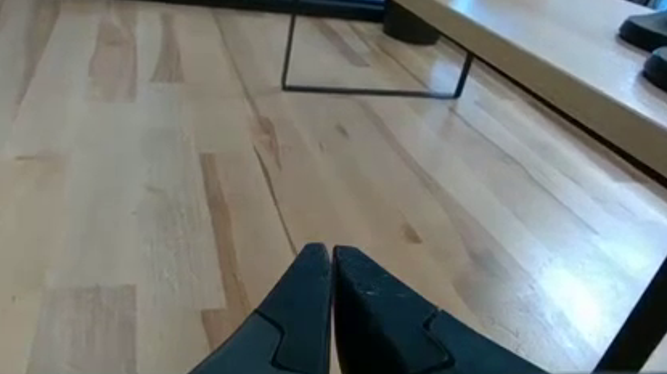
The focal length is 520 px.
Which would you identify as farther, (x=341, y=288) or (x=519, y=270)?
(x=519, y=270)

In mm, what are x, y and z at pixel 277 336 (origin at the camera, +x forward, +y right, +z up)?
(68, -7, -19)

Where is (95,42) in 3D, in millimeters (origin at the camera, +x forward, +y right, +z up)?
(522, -246, 149)

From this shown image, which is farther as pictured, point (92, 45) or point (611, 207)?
point (92, 45)

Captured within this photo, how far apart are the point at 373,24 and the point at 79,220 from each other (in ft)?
1.983

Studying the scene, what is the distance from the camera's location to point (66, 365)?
0.208 metres

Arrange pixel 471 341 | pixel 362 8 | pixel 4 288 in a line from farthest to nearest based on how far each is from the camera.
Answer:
pixel 362 8, pixel 4 288, pixel 471 341

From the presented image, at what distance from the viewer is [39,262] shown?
25.3 cm

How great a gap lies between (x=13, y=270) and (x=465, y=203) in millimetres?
292

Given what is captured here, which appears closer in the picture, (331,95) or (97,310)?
(97,310)

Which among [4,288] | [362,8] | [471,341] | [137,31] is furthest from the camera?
[362,8]

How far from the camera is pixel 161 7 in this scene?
2.207ft

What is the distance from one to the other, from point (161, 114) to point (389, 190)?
19.2 cm

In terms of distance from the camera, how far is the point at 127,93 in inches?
17.25

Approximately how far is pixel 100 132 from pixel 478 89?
0.423 metres

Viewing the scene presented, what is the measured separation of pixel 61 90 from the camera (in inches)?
16.40

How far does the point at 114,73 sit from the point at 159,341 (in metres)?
0.322

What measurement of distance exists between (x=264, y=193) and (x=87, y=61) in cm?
25.8

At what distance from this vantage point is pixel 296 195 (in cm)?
35.4

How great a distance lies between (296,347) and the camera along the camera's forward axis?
2.54 inches

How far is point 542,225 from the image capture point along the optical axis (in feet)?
1.261

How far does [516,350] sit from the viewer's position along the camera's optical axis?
272 mm

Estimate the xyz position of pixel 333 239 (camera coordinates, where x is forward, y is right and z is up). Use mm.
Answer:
(320, -1, -32)
